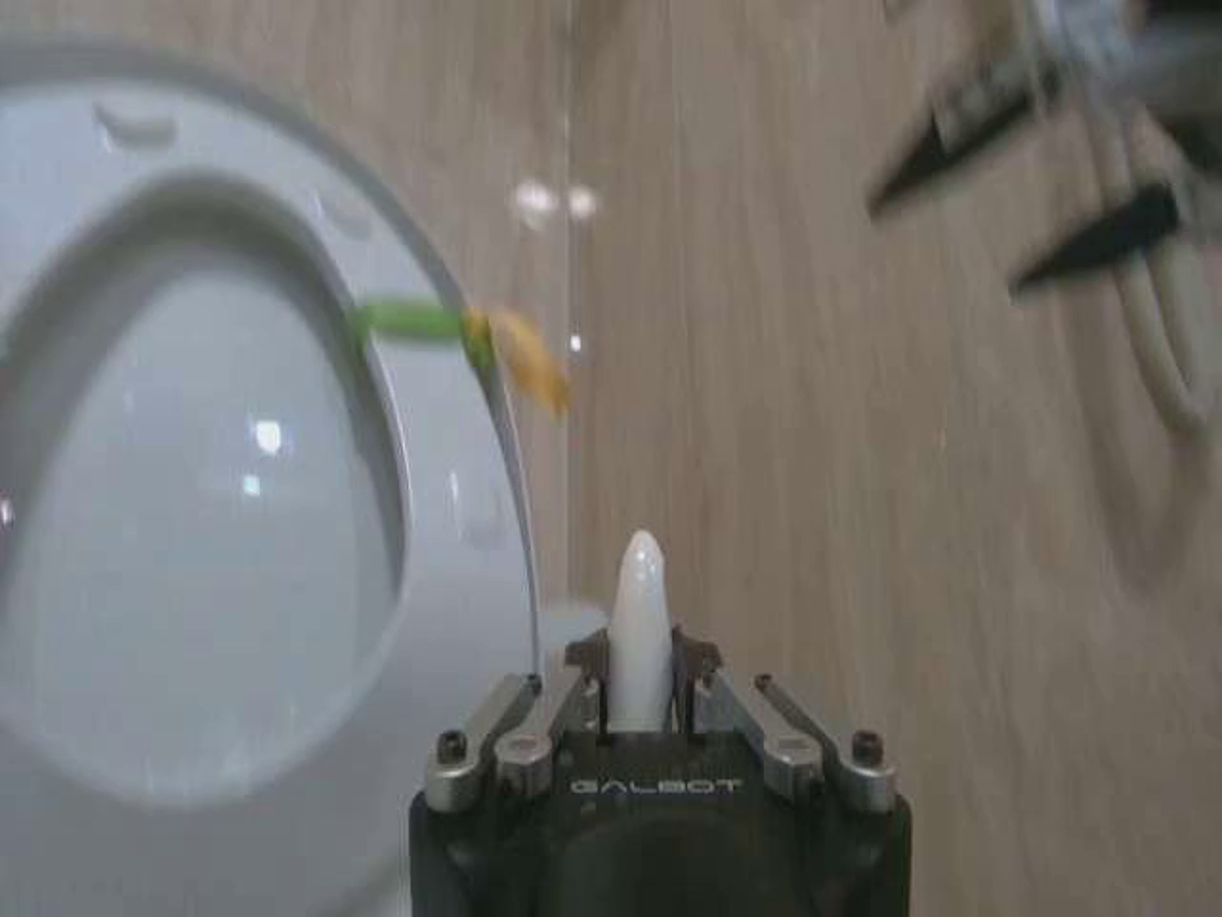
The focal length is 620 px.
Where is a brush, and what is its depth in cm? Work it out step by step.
Pixel: (638, 608)
Endpoints: (608, 632), (671, 632)
Size in the image = 671 − 608 = 63 px
Real size ≈ 1.9 cm
Depth = focal length × real size / size in the image = 620 × 1.9 / 63 = 18.7 cm
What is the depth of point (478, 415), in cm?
46.2
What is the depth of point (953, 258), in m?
0.539
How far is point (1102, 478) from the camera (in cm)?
43.5
